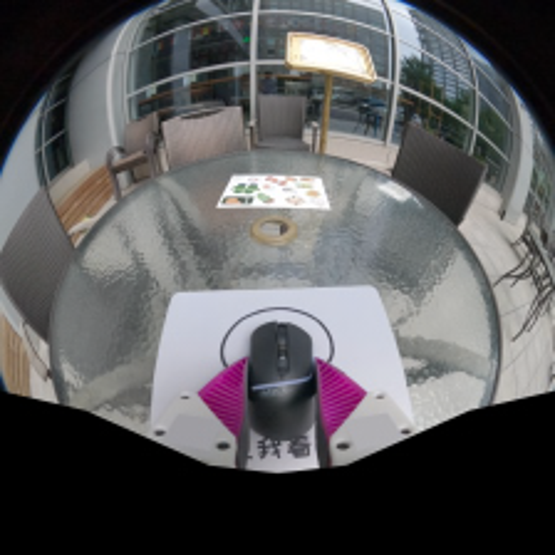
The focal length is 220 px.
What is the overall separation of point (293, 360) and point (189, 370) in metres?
0.119

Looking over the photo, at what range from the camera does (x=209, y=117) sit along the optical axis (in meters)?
0.972

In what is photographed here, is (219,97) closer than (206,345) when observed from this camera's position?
No

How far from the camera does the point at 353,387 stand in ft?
0.355

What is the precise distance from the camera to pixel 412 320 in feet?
0.769

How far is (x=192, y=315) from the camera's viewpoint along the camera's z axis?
23.7cm

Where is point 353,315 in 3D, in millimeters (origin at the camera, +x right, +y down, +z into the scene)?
(87, 46, 240)

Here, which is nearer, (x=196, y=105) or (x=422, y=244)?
(x=422, y=244)

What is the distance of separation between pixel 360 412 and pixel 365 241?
295 mm

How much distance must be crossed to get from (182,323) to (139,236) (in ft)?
0.736

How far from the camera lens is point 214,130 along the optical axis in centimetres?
102.2

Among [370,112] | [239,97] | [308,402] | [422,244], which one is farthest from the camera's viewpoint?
[370,112]

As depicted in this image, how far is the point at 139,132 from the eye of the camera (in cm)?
186.2

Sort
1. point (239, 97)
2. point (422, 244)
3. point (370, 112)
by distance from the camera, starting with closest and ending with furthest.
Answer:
point (422, 244) → point (239, 97) → point (370, 112)

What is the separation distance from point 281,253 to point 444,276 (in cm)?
27.9

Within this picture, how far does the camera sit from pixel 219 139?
106.6 cm

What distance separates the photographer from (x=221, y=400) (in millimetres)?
97

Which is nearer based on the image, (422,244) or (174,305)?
(174,305)

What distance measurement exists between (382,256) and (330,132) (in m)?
2.772

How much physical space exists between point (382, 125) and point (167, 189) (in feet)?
10.368

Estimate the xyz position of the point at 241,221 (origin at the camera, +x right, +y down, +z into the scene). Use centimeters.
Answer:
(-6.2, -9.4, 35.8)

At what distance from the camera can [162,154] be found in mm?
2351

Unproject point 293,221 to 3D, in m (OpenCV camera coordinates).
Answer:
(0.026, -0.093, 0.359)
